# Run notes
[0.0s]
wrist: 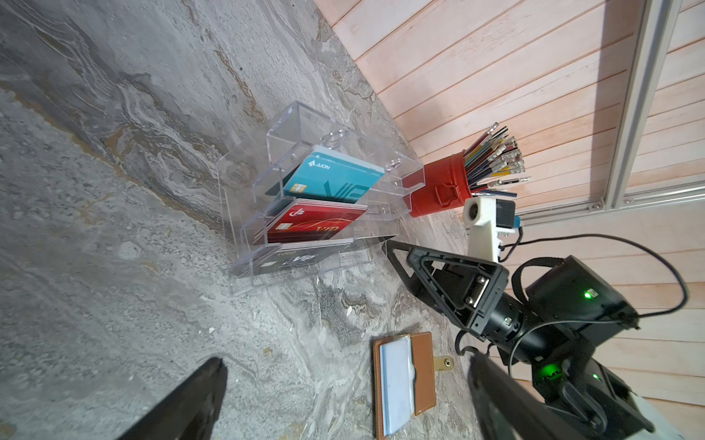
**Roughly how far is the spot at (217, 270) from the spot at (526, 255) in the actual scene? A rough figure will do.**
0.92 metres

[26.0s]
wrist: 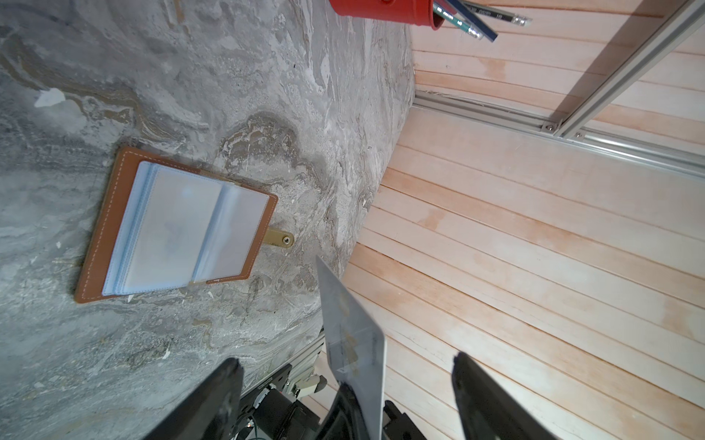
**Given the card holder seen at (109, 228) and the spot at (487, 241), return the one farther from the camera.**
the spot at (487, 241)

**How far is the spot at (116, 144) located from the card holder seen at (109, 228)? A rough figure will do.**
0.05 metres

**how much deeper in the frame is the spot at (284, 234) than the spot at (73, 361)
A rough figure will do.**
0.16 metres

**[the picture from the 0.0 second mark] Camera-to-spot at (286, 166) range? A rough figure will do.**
0.15 metres

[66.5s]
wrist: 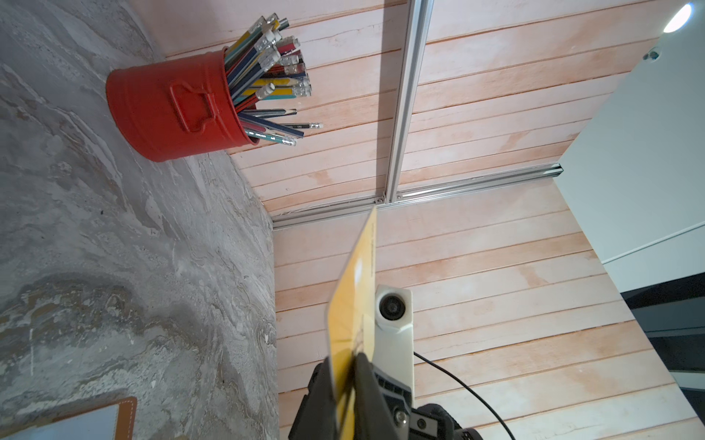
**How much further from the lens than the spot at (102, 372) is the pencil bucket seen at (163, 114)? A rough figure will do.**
0.05 metres

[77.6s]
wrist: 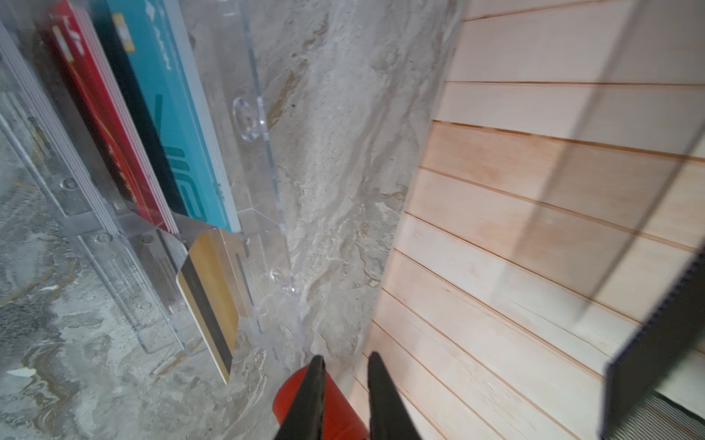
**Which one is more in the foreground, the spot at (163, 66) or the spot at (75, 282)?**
the spot at (163, 66)

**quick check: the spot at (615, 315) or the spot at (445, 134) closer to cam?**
the spot at (615, 315)

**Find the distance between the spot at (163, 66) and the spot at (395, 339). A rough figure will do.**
0.46 metres

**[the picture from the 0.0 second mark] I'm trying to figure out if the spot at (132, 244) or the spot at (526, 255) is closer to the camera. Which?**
the spot at (132, 244)

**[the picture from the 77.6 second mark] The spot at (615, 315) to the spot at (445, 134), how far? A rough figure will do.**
0.27 metres

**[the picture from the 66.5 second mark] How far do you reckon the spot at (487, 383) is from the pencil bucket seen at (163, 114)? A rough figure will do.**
0.80 metres

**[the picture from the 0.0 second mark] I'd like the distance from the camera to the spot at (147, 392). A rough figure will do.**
0.14 metres

